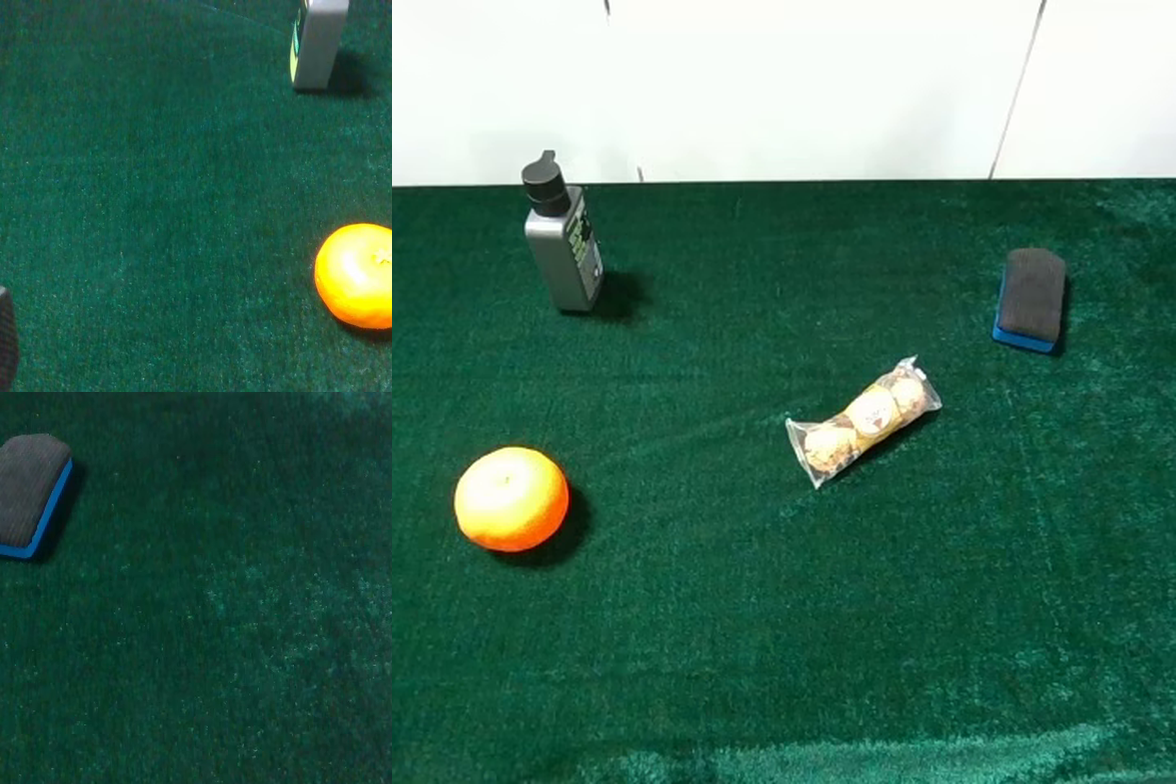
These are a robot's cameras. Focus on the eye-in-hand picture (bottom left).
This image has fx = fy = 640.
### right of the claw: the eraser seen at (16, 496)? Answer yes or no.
no

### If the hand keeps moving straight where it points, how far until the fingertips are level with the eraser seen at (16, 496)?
36.4 centimetres in the pointing direction.

